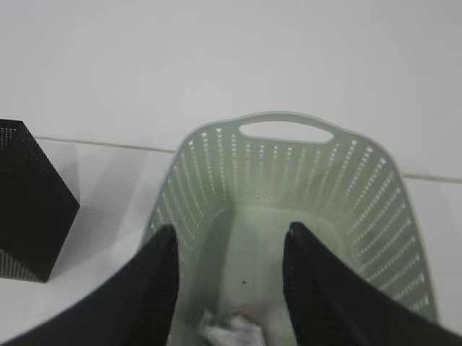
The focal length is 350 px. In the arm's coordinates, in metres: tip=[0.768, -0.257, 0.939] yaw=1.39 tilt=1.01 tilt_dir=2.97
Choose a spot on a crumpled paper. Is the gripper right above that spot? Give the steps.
Crumpled paper: pixel (231, 333)
Going straight down, the gripper lands at: (231, 317)
Gap right in the picture: about 0.000 m
Gap up in the picture: about -0.011 m
Picture right, in the arm's axes = (cos(yaw), sin(yaw)) = (cos(1.39), sin(1.39)) = (0.180, 0.984)
Picture up, in the arm's axes = (-sin(yaw), cos(yaw)) = (-0.984, 0.180)
Move = gap right * picture right + gap up * picture up = 0.000 * (0.180, 0.984) + (-0.011) * (-0.984, 0.180) = (0.011, -0.002) m
New position = tip + move = (0.768, -0.257) + (0.011, -0.002) = (0.779, -0.259) m
Distance to move = sqrt(0.011^2 + (-0.002)^2) = 0.011 m
Lined up (within 0.02 m)? 0.011 < 0.02, so yes
